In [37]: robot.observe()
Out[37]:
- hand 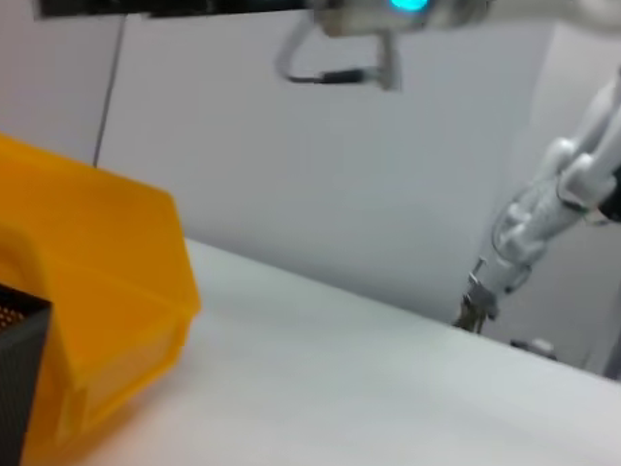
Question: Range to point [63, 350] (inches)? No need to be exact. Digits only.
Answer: 14

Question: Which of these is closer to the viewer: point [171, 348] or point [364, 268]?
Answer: point [171, 348]

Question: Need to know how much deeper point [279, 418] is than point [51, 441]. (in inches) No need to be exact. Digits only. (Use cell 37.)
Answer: 6

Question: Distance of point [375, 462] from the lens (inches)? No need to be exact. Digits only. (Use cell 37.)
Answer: 19

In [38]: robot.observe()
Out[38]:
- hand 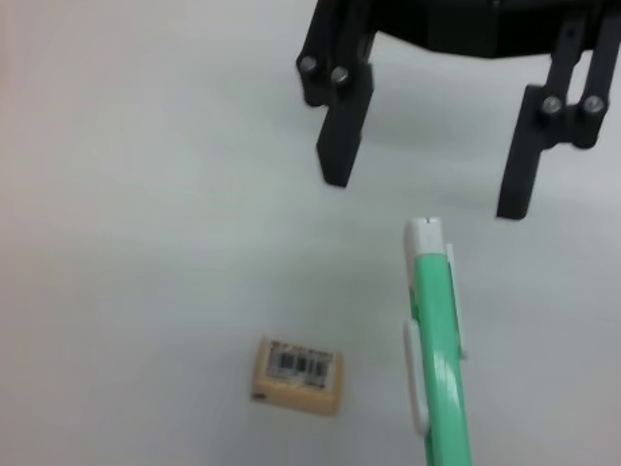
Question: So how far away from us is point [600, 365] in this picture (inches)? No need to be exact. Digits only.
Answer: 14

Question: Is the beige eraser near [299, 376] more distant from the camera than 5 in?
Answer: yes

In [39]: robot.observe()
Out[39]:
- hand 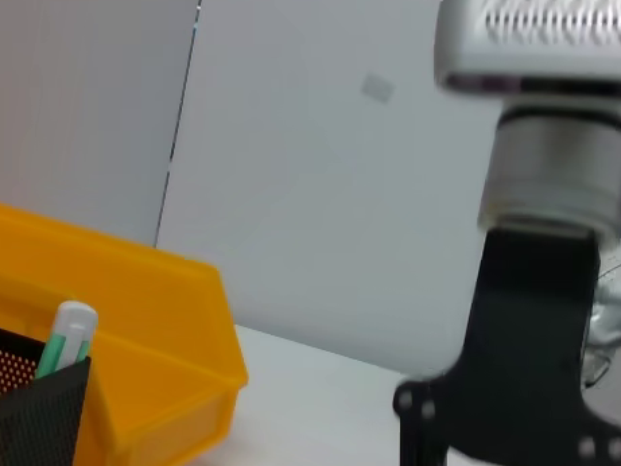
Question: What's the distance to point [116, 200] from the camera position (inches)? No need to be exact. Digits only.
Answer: 30

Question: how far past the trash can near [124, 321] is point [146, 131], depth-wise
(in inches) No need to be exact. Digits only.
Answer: 11

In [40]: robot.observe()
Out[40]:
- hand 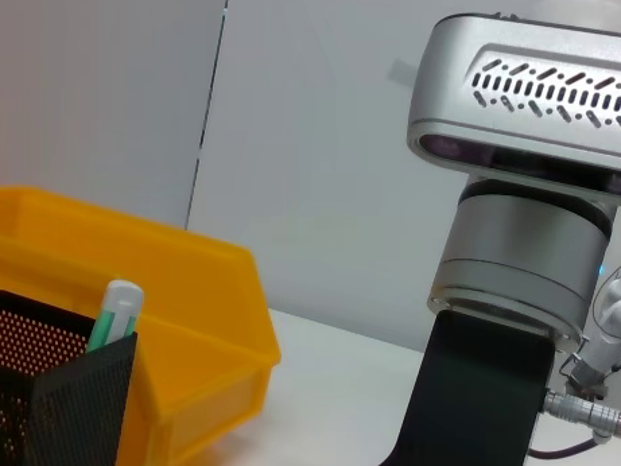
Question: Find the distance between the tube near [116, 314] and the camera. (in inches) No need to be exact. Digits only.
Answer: 13

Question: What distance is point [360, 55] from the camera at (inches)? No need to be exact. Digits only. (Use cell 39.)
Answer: 31

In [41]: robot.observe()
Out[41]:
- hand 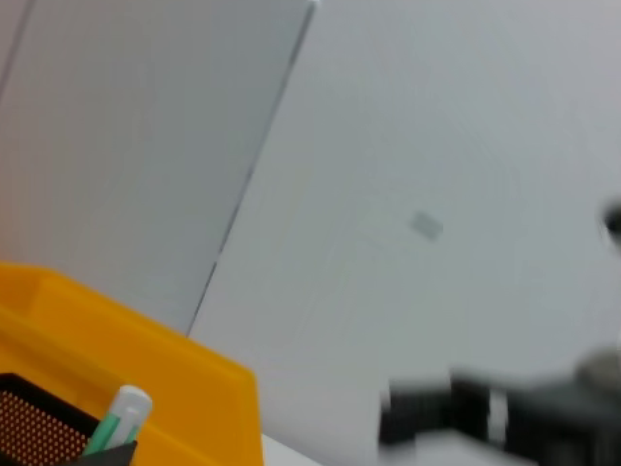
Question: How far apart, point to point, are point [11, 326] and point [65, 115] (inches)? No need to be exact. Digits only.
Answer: 8

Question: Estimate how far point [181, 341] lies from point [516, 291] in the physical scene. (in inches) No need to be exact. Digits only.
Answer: 16

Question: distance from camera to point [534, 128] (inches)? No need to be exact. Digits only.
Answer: 32

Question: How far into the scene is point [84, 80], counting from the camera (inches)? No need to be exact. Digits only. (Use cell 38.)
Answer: 16

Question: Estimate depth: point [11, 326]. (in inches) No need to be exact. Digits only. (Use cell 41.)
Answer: 17

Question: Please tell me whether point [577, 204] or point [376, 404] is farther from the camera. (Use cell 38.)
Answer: point [577, 204]

